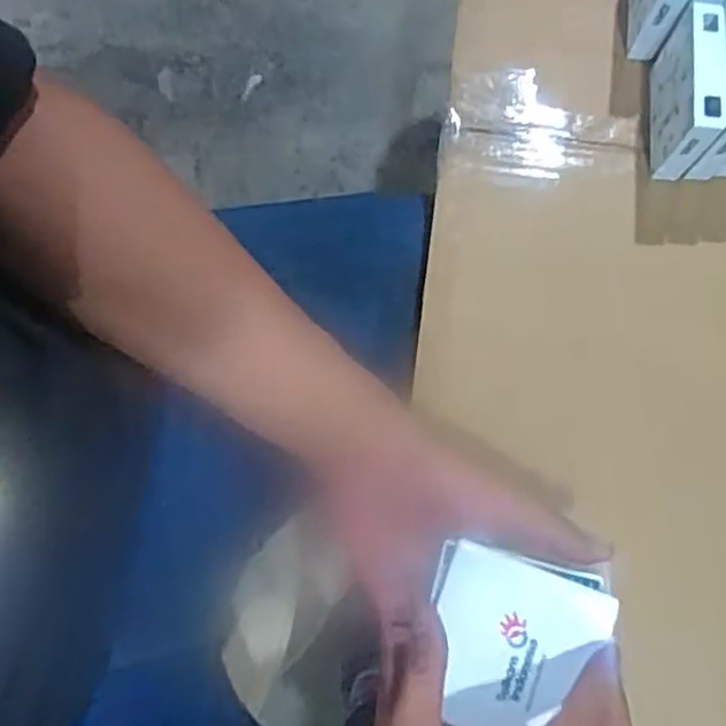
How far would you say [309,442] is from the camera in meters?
0.42

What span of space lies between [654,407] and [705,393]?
0.03 m

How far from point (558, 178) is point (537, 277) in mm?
75

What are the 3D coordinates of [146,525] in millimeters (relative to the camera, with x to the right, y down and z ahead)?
(-114, 84, 433)

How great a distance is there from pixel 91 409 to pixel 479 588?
225 millimetres

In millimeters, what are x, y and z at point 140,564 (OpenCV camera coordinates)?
(-114, 102, 427)

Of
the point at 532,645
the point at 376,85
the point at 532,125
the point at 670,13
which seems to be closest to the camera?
the point at 532,645

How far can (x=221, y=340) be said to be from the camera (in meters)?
0.40

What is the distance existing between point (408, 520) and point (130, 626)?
0.15 m

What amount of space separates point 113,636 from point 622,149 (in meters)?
0.43

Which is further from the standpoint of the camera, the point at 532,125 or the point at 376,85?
the point at 376,85

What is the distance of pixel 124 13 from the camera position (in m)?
1.41

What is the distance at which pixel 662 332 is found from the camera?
478 millimetres

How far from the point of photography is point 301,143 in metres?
1.33

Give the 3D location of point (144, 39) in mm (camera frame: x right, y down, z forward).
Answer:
(-414, -621, 1402)

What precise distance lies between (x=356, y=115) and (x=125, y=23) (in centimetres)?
49.3

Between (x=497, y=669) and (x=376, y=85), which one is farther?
(x=376, y=85)

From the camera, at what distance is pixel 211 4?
4.551 feet

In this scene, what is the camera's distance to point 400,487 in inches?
16.54

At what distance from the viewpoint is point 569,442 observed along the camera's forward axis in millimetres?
484

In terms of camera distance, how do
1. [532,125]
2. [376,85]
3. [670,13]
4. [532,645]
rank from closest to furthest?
1. [532,645]
2. [670,13]
3. [532,125]
4. [376,85]

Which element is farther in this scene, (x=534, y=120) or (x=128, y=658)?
(x=534, y=120)

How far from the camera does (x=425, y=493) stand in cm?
41.8
